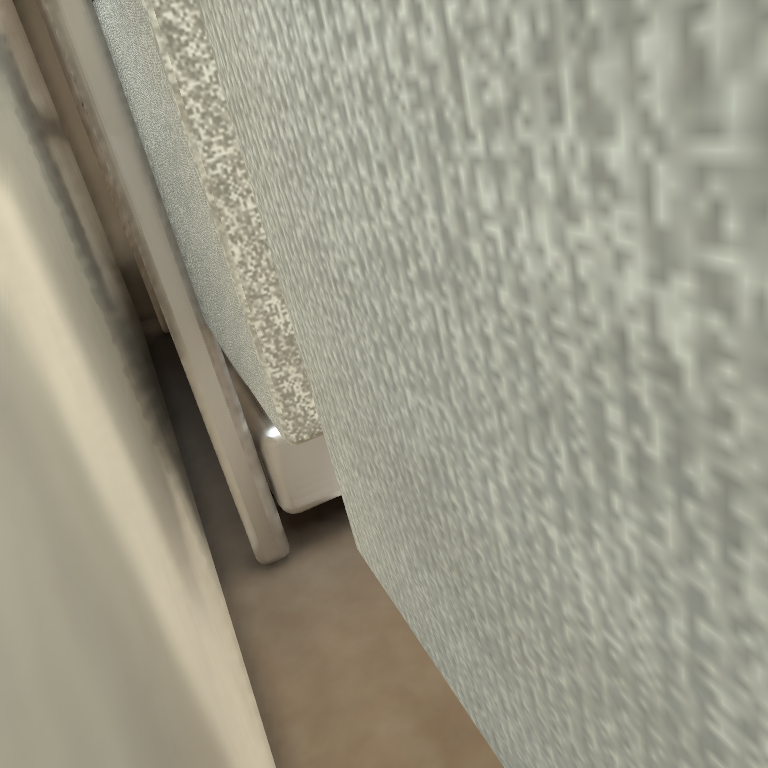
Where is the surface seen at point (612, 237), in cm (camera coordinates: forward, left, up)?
(9.9, -3.5, 2.2)

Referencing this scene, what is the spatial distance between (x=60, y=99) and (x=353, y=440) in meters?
2.71

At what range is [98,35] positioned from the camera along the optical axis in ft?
2.63

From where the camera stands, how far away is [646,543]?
119 millimetres

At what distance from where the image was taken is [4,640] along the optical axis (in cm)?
15.2

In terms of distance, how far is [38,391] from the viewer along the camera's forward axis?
11.45 inches

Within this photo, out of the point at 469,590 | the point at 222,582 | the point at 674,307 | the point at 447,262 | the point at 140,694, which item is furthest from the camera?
the point at 222,582

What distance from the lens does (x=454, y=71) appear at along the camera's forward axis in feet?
0.40

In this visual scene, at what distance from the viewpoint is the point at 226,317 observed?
66.2 cm

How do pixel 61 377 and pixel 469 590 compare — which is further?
pixel 61 377

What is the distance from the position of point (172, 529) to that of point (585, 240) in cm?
63.4

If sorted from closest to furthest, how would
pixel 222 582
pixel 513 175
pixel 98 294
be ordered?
1. pixel 513 175
2. pixel 98 294
3. pixel 222 582

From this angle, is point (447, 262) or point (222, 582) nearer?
point (447, 262)

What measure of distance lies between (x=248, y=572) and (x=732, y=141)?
1.17m

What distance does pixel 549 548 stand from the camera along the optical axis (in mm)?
158

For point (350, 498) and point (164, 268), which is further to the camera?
point (164, 268)

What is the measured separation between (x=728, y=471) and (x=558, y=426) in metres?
0.04

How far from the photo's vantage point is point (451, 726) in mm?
801

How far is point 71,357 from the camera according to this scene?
1.406ft

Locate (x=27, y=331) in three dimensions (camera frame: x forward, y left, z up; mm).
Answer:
(318, 176, 26)

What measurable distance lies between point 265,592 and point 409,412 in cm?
96.1

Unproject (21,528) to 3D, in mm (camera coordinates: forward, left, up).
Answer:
(195, 110, -44)

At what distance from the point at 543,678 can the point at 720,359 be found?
0.14 m
